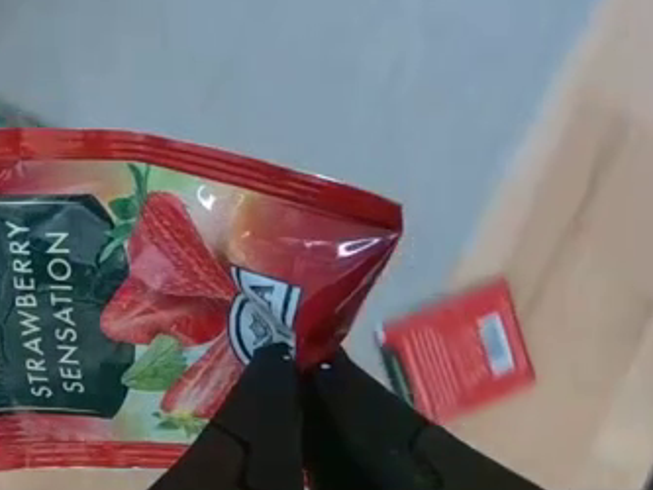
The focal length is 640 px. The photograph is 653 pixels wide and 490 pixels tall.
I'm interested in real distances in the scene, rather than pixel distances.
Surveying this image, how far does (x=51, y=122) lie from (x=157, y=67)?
2.23 inches

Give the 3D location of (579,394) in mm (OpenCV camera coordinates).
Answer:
(138, 83, 374)

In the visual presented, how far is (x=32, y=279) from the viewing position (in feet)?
0.343

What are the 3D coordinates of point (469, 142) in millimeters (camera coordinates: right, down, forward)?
(70, -51, 333)

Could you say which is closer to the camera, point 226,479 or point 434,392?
point 226,479

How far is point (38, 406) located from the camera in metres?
0.110

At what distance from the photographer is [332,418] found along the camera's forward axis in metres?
0.079

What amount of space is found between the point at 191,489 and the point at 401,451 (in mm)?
23

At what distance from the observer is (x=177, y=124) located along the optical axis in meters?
0.300

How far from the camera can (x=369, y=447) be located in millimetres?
70

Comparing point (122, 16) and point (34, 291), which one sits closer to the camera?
point (34, 291)

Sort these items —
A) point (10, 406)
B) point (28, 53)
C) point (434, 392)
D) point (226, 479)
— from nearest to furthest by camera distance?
point (226, 479) → point (10, 406) → point (28, 53) → point (434, 392)

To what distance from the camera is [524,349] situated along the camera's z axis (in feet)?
1.175

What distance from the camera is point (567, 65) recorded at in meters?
0.337

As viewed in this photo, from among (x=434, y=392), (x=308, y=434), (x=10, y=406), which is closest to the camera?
(x=308, y=434)

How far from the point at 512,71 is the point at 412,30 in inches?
2.17

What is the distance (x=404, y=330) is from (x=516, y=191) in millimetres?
91

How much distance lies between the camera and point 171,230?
0.336 ft

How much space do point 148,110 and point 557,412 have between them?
0.275 metres

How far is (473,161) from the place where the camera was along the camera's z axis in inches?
13.20

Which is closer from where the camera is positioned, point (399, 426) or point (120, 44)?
point (399, 426)

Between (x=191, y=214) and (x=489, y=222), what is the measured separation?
0.263 metres

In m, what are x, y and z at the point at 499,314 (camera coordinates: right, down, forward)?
(0.089, 0.037, 0.350)
